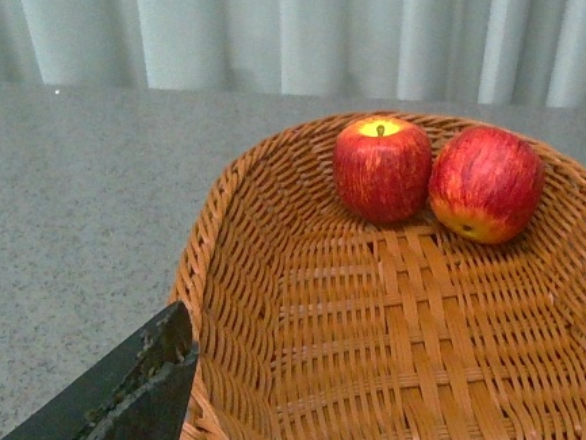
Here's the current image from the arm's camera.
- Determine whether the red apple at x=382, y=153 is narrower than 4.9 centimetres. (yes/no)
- No
